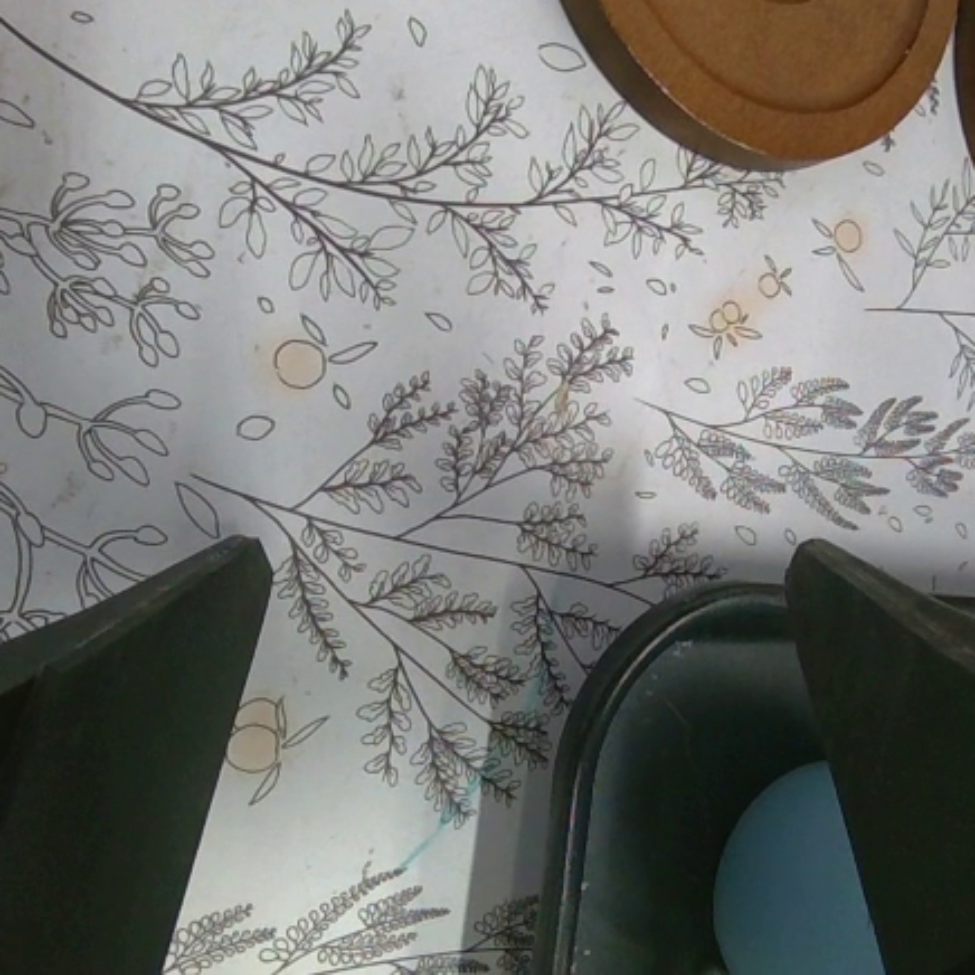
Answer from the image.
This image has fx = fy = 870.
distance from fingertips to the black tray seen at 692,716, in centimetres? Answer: 7.1 cm
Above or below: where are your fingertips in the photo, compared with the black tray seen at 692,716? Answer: above
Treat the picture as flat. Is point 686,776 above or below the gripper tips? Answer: below
